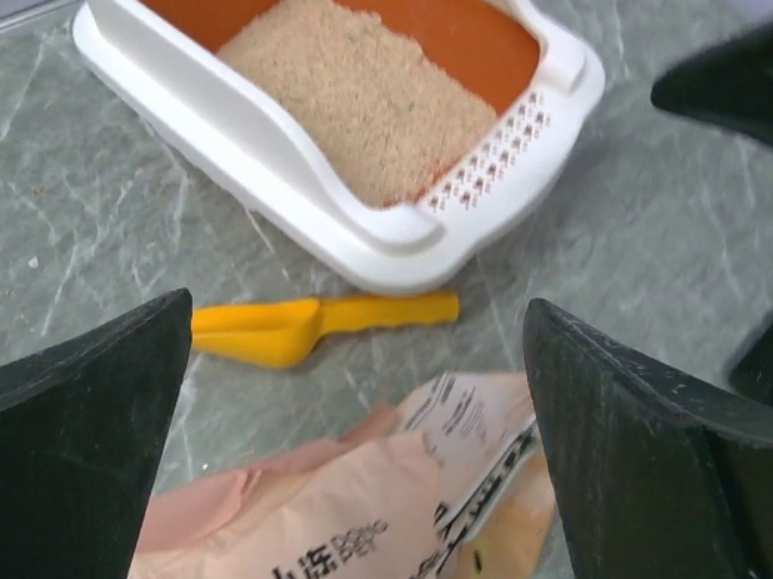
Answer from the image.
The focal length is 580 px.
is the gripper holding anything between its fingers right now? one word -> No
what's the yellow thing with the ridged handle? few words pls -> a plastic scoop
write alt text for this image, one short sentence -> A gripper over a grey marbled surface with a litter tray, a yellow scoop and a printed bag.
How long is a straight line from the fingertips to the bag seen at (354, 517)? -> 17.8cm
